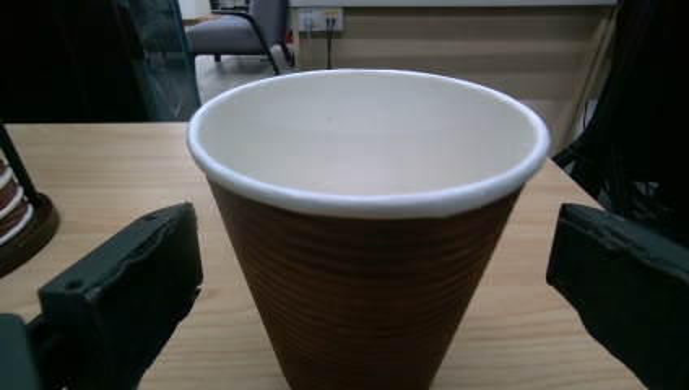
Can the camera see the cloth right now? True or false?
false
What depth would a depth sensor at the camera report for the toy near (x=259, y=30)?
I can't see the toy here.
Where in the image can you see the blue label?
I don't see any blue label in this image.
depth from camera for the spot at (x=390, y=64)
Depth: 1452 mm.
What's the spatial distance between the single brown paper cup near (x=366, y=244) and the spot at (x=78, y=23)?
My estimate is 1504 mm.
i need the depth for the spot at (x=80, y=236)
Roughly 224 mm from the viewpoint.
